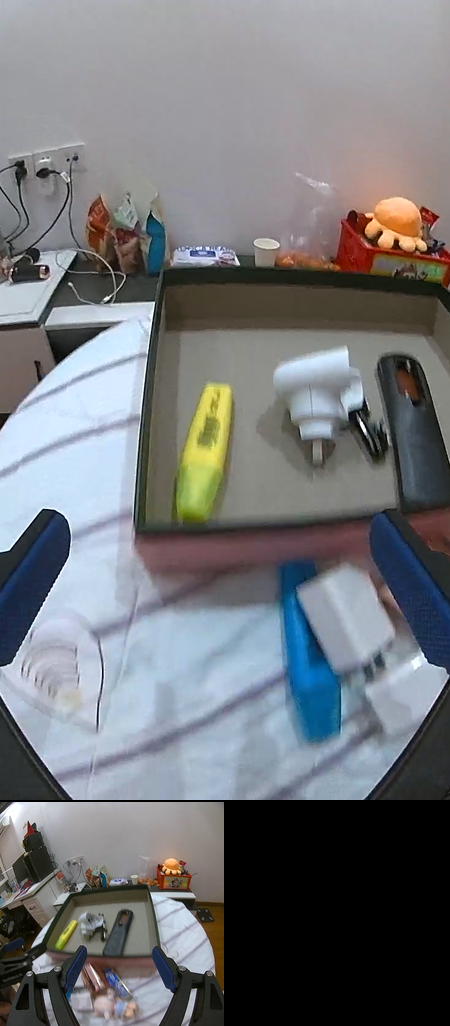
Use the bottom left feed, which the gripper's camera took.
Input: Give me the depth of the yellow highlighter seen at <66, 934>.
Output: 28.2 cm
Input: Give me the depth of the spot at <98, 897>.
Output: 37.1 cm
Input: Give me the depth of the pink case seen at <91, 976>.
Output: 16.8 cm
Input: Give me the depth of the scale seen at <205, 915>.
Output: 101.4 cm
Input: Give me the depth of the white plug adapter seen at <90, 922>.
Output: 26.6 cm
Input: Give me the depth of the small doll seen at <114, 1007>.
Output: 13.0 cm
